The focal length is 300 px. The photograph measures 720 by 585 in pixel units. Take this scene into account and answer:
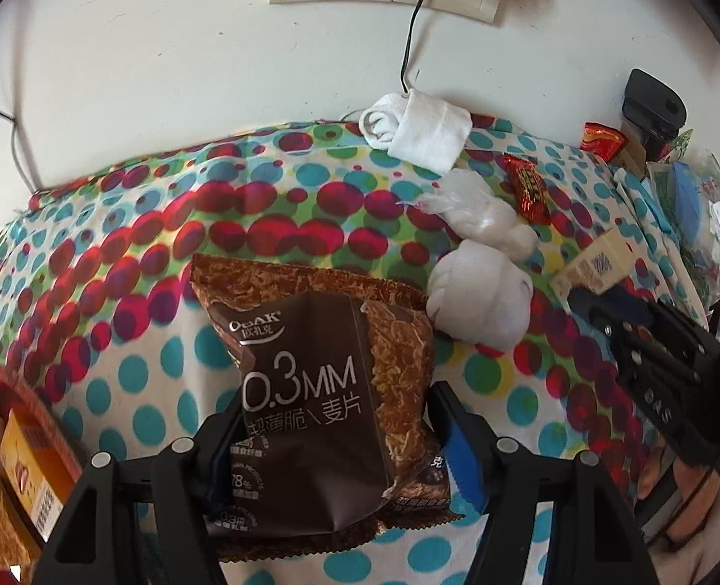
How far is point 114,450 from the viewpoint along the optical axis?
11.6cm

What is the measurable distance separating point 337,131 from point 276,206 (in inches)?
3.68

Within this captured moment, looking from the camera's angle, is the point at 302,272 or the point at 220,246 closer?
the point at 302,272

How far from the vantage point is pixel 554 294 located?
0.186m

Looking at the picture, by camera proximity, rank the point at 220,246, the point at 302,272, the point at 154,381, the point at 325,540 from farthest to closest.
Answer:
the point at 220,246 → the point at 154,381 → the point at 302,272 → the point at 325,540

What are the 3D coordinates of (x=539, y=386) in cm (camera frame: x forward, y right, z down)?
(15.9, 11.3, 5.7)

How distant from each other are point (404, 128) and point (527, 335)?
161mm

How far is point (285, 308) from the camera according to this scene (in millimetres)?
99

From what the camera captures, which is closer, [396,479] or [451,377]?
[396,479]

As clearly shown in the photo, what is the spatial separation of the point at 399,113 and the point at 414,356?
0.170 meters

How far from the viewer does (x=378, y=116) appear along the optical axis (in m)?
0.194

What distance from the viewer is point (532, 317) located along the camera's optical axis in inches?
7.00

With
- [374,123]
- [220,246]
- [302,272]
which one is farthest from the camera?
[374,123]

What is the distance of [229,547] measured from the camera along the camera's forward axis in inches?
2.43

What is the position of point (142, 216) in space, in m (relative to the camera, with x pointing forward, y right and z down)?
(0.183, -0.166, -0.060)

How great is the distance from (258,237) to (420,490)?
164 mm

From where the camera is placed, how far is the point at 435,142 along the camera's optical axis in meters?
0.192

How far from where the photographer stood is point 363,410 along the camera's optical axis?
0.289 ft

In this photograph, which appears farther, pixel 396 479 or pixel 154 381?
pixel 154 381

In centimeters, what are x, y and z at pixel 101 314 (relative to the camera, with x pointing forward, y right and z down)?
(15.0, -17.5, 1.3)

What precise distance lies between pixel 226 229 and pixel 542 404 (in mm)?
229

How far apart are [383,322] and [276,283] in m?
0.041

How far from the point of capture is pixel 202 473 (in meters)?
0.060
